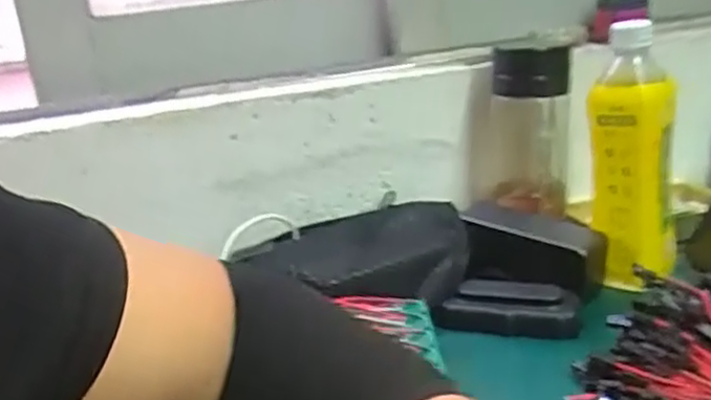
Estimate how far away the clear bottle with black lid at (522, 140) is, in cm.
68.0
